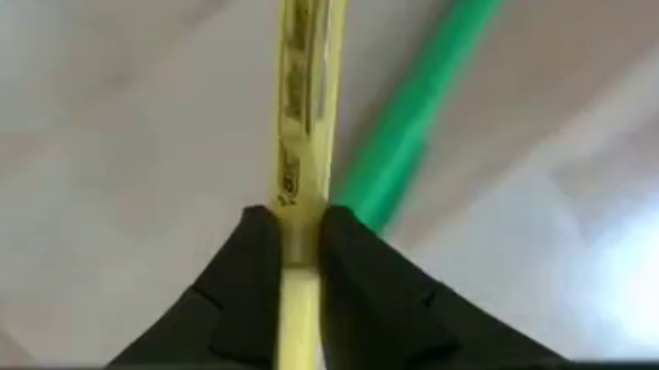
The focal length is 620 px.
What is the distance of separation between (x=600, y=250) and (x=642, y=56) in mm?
61

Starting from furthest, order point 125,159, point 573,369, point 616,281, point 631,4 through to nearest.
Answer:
point 616,281 > point 631,4 > point 125,159 > point 573,369

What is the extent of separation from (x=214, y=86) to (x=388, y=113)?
0.153ft

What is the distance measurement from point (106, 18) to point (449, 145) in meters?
0.10

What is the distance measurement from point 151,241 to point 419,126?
0.247 ft

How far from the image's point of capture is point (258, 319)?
6.8 centimetres

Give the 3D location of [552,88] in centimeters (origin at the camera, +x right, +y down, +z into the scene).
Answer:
(6.2, -2.8, 18.4)

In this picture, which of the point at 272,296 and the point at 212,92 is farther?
the point at 212,92

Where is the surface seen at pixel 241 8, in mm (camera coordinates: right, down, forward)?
(-21, -42, 143)

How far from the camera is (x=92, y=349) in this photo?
0.15 metres

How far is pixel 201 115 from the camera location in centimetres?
14.7

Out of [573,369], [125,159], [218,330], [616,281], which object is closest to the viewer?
[573,369]

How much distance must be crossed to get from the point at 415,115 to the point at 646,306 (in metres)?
0.12

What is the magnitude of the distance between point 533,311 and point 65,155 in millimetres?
150

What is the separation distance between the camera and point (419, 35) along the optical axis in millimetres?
162

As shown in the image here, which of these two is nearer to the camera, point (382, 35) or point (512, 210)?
point (382, 35)

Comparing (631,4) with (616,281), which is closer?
(631,4)

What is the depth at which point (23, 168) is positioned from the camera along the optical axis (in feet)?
0.44

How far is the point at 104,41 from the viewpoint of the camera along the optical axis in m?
0.13

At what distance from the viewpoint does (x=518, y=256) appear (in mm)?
198

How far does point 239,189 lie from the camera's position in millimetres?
157

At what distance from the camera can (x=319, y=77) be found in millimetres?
96

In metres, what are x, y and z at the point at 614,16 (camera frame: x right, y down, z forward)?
(0.080, -0.048, 0.184)
